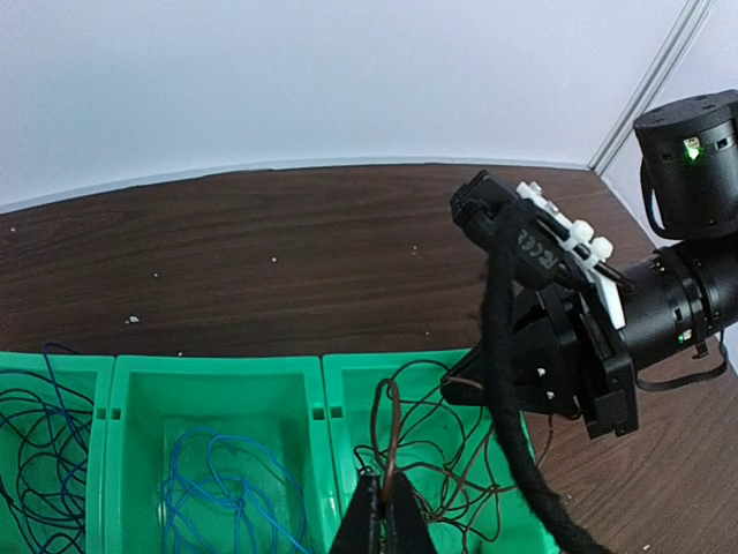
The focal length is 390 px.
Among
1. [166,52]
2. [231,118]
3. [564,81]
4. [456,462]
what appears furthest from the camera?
[564,81]

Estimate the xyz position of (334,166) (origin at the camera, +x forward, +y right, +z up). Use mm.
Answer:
(454, -53, 148)

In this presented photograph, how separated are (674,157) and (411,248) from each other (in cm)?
28.6

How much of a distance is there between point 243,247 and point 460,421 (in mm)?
246

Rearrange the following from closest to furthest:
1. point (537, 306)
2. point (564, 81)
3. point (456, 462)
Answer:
point (537, 306), point (456, 462), point (564, 81)

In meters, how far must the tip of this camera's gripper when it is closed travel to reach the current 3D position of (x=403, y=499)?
0.018

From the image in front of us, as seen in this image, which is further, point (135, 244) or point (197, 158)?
point (197, 158)

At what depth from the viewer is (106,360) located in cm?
18.2

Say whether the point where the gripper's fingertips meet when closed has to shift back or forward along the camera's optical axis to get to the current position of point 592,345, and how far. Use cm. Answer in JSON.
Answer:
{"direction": "forward", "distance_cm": 6.1}

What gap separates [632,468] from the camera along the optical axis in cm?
30.0

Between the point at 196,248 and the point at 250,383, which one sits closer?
the point at 250,383

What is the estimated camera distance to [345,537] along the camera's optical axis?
0.206 feet

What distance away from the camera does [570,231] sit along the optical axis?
0.472ft

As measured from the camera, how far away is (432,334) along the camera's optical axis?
343mm

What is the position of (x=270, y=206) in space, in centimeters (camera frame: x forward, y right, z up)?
(39.0, -11.3, 8.6)

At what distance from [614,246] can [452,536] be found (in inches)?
18.52

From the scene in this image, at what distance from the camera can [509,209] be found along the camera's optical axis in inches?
5.46

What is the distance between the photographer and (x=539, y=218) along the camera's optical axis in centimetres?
14.0

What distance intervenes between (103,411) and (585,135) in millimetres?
763

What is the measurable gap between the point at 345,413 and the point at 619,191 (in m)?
0.716

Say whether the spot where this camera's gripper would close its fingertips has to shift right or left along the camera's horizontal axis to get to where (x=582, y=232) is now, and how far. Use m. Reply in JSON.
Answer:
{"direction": "right", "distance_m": 0.082}

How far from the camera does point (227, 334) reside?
0.973 feet

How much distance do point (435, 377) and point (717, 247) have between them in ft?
0.622

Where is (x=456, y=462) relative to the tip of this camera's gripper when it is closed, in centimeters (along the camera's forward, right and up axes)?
(17.4, 5.6, -7.6)

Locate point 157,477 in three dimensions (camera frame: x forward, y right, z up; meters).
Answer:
(0.205, -0.144, -0.123)

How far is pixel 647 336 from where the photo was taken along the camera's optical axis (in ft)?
0.524

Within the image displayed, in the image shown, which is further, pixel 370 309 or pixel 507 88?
pixel 507 88
